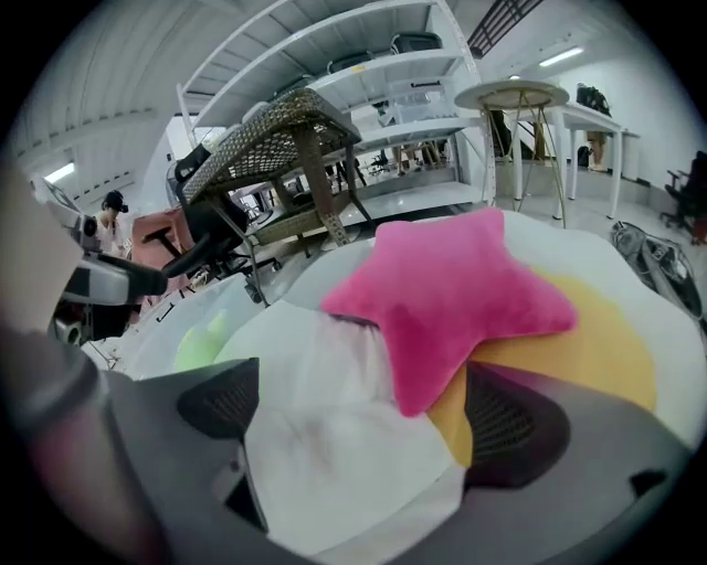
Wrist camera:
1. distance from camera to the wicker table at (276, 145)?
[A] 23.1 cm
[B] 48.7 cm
B
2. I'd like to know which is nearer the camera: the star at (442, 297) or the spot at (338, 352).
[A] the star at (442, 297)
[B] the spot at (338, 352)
A
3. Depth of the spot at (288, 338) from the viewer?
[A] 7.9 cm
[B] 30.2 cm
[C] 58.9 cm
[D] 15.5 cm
B
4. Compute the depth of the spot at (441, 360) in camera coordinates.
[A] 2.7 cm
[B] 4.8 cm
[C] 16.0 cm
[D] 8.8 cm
C
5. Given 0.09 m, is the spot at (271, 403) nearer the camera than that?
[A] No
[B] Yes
A
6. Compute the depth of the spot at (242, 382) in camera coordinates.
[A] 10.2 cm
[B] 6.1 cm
B
